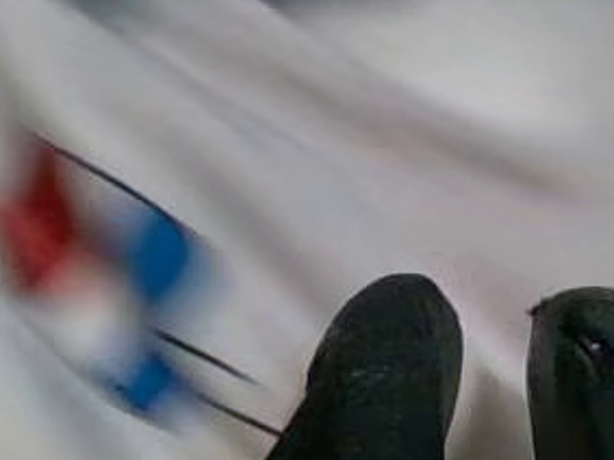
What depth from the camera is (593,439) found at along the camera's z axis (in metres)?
0.067

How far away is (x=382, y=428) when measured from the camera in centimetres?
6.8

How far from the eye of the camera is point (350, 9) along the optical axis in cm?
20.0

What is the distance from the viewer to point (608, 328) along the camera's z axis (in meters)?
0.078

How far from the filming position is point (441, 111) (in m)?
0.173
